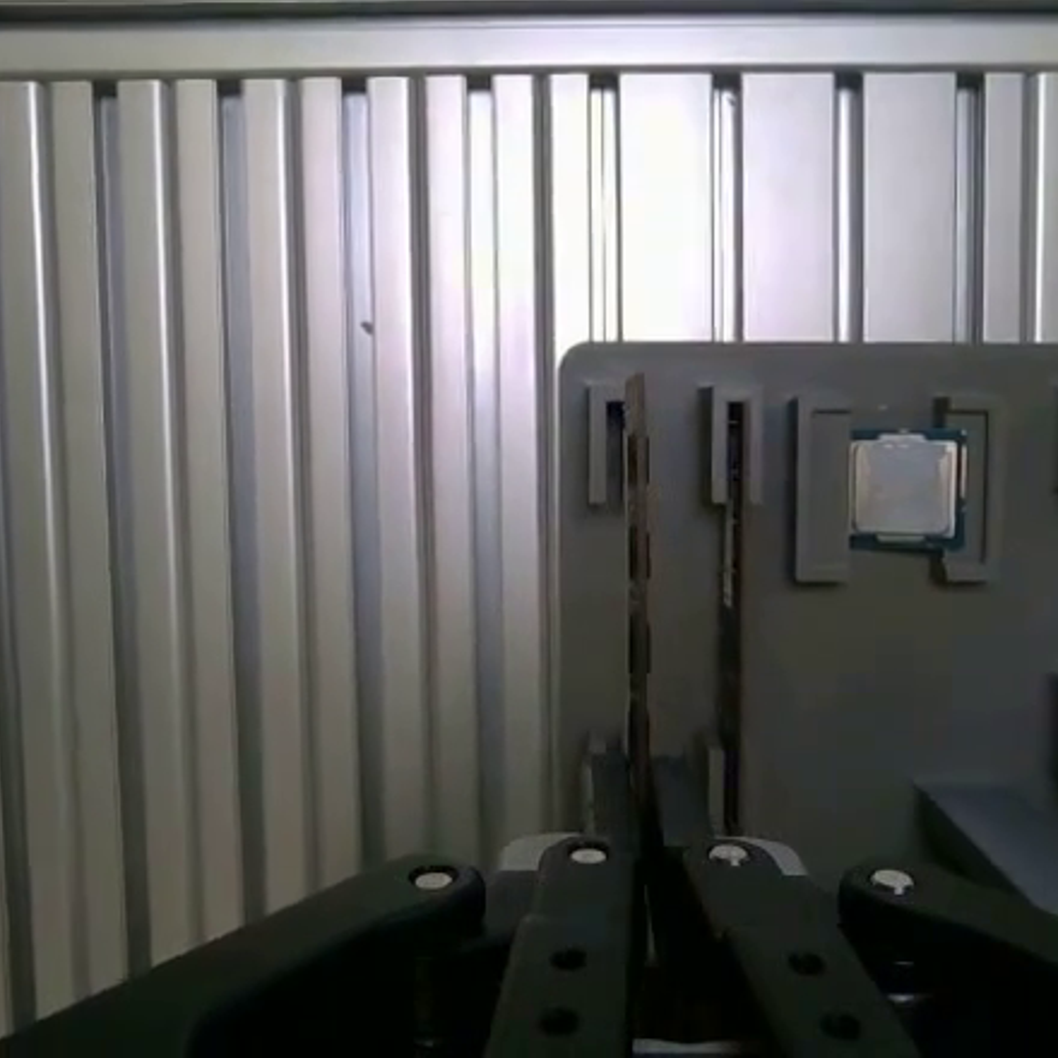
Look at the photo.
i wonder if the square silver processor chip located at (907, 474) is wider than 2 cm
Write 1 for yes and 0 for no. 1
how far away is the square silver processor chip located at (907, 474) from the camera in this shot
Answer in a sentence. The estimated depth of the square silver processor chip located at (907, 474) from the camera is 29.3 cm.
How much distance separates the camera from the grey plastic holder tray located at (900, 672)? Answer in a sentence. As far as I can tell, the grey plastic holder tray located at (900, 672) is 30.6 cm from the camera.
